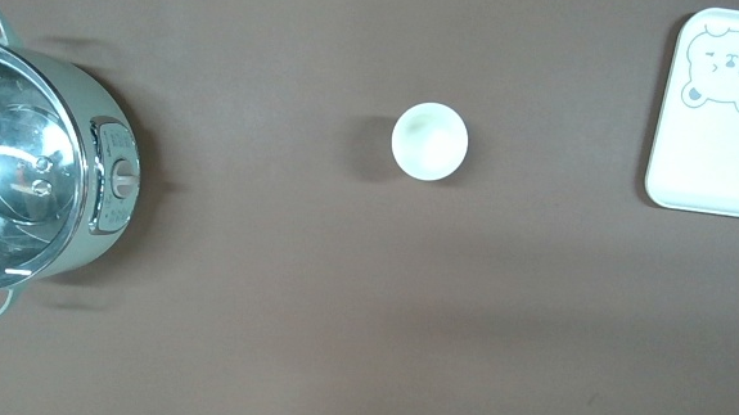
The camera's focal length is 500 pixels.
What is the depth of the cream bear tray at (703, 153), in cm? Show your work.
Actual size ≈ 22.1 cm
Edge pixels: (701, 12), (701, 211)
Size in pixels = 211 − 12 = 199 px
Distance from the camera = focal length × actual size / size in pixels = 500 × 22.1 / 199 = 55.5 cm
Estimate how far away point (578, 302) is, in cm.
61.5
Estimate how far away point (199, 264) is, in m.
0.62
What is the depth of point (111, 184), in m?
0.50
